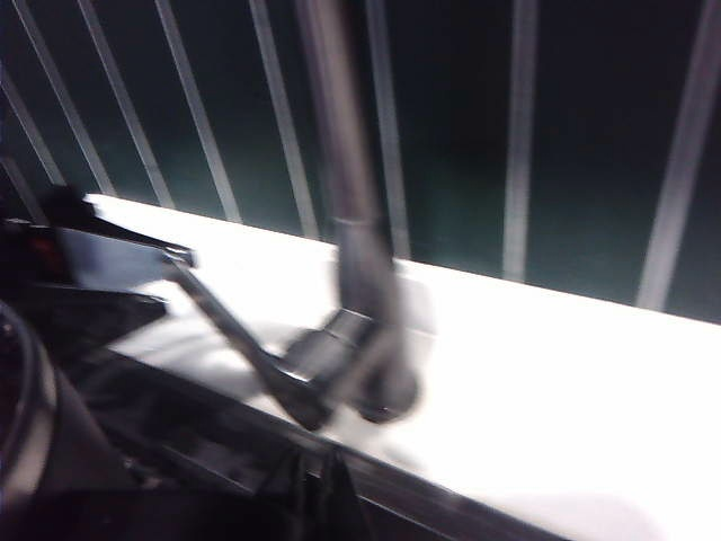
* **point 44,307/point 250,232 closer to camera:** point 44,307
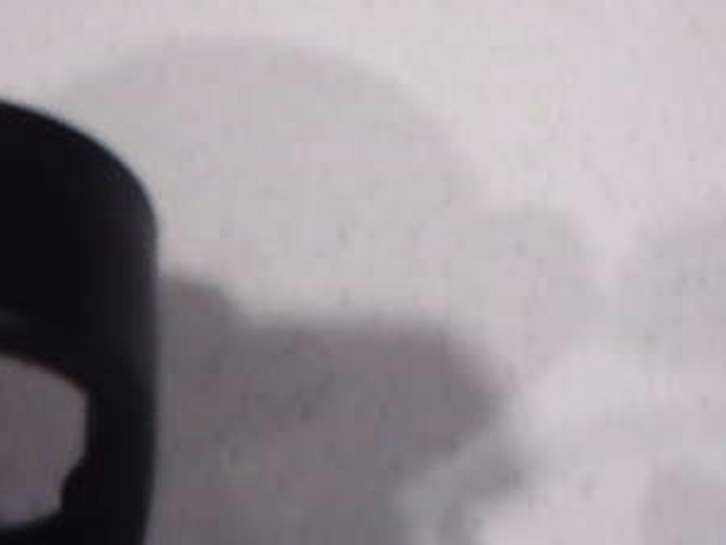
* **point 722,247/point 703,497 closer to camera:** point 703,497
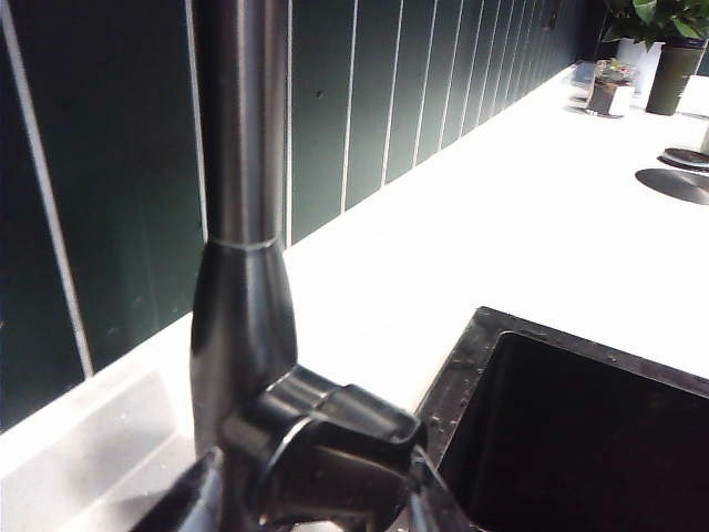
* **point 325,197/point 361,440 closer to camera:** point 361,440
